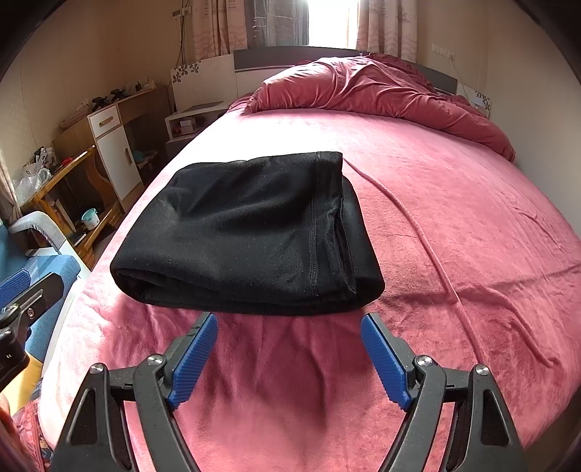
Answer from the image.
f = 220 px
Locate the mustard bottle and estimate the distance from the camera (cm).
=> no mustard bottle in this image
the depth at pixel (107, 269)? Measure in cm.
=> 30.0
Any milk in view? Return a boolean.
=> false
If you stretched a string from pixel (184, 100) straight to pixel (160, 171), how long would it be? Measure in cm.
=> 64.7
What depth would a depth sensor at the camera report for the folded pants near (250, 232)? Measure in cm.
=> 24.1
